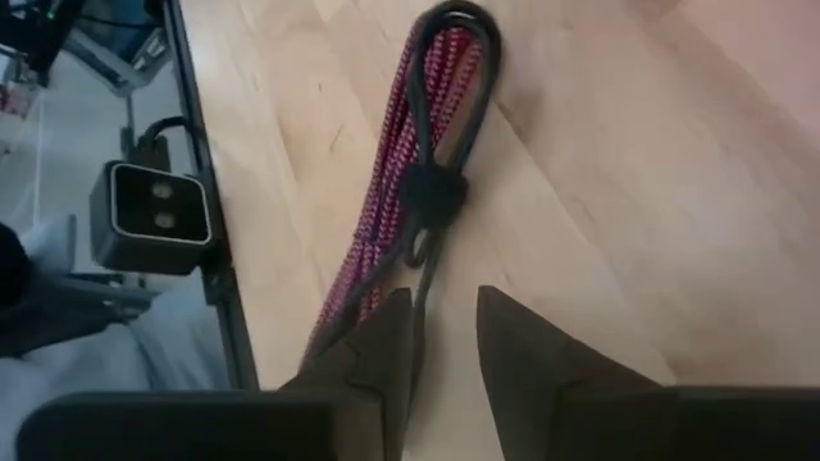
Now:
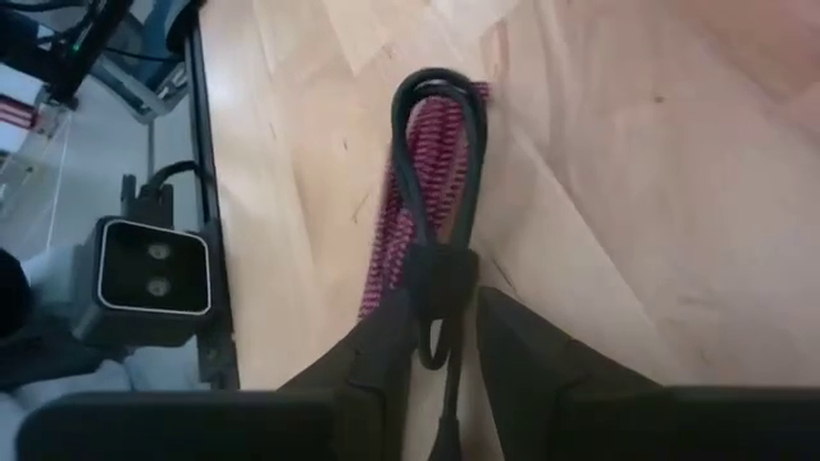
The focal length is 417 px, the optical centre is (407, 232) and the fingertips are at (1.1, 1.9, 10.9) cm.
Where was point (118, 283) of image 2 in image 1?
[129, 217]
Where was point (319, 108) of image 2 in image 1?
[296, 57]
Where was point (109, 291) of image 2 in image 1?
[123, 222]
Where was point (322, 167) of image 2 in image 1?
[301, 109]
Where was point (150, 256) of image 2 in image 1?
[154, 195]
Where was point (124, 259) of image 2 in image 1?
[132, 197]
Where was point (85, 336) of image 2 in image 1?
[106, 261]
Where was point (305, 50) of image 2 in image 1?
[280, 3]
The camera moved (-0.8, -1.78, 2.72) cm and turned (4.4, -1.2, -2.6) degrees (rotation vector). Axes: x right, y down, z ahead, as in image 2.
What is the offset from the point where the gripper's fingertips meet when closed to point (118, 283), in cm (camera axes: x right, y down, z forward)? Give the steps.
Match in image 1: (129, 217)
Lens distortion: small
With the camera's turn undone = (129, 217) rotated by (-4.4, 1.2, 2.6) degrees = (142, 237)
Shift in y = 237 − 283 = -46 px
Pixels from centre = 237 − 232 = 5 px
Depth = (focal length × move down − pixels from centre × move ahead) / shift = (417 × (-1.78) − 5 × 2.72) / (-46) = (-742.26 − 13.6) / (-46) = -755.86 / (-46) = 16.4 cm
Right of the camera = (x − centre x) × depth / focal length = (118 − 407) × 16.4 / 417 = -11.4 cm
Down from the camera = (y − centre y) × depth / focal length = (283 − 232) × 16.4 / 417 = 2.0 cm
From the fingertips = (right, down, depth) − fingertips = (-11.4, 2.0, 16.4) − (1.1, 1.9, 10.9) = (-12.5, 0.1, 5.5) cm
Between the fingers? no
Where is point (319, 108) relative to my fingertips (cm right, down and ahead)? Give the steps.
Match in image 1: (296, 57)
Lens distortion: small
With the camera's turn undone = (296, 57) rotated by (-4.4, 1.2, 2.6) degrees = (315, 90)
Shift in y = 90 − 108 = -18 px
Pixels from centre = 90 − 232 = -142 px
Depth = (focal length × move down − pixels from centre × move ahead) / shift = (417 × (-1.78) − (-142) × 2.72) / (-18) = (-742.26 − (-386.24)) / (-18) = -356.02 / (-18) = 19.8 cm
Right of the camera = (x − centre x) × depth / focal length = (319 − 407) × 19.8 / 417 = -4.2 cm
Down from the camera = (y − centre y) × depth / focal length = (108 − 232) × 19.8 / 417 = -5.9 cm
From the fingertips = (right, down, depth) − fingertips = (-4.2, -5.9, 19.8) − (1.1, 1.9, 10.9) = (-5.3, -7.8, 8.9) cm
Between the fingers? no
